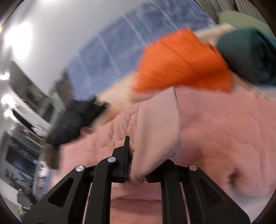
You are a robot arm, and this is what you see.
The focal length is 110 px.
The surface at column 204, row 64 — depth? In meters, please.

Around 0.146 m

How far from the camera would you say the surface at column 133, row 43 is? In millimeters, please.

Around 729 mm

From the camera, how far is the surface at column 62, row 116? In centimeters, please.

Around 46.3 cm

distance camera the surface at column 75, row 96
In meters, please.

Around 1.027 m

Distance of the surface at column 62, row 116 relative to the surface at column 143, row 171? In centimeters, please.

Around 55.8 cm

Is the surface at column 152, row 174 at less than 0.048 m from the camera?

No

